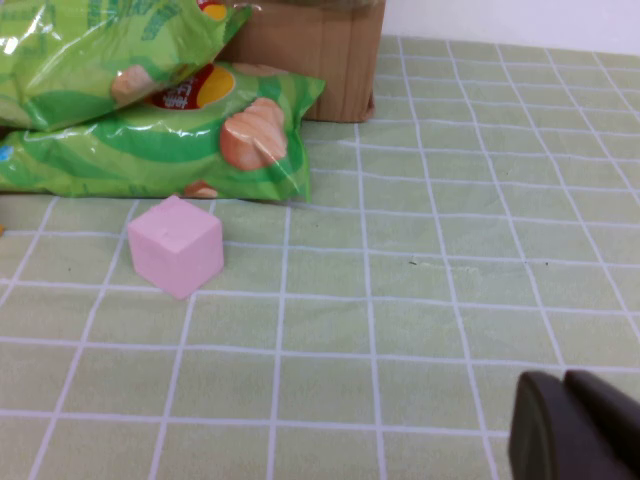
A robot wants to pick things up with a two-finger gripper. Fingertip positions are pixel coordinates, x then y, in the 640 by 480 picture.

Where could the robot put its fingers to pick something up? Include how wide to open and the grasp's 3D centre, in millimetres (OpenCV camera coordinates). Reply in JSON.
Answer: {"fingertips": [[109, 268], [245, 251]], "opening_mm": 73, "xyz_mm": [-77, 3, 335]}

